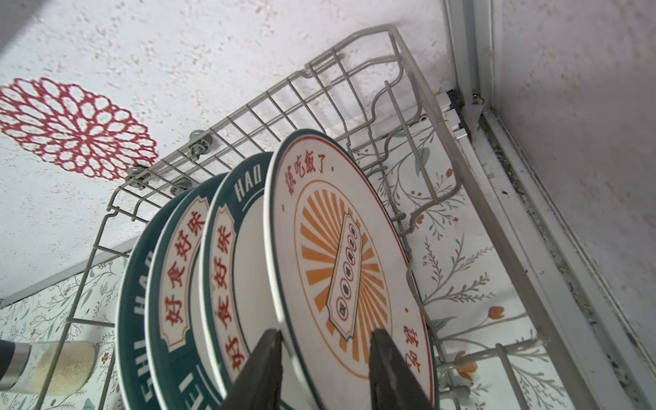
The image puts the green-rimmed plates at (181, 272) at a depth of 14.1 cm.
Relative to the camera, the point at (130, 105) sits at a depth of 32.6 cm.
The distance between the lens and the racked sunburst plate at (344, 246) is 16.8 cm.
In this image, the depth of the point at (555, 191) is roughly 24.8 cm.
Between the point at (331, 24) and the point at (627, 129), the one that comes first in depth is the point at (627, 129).
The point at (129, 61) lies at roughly 28.2 cm from the camera.
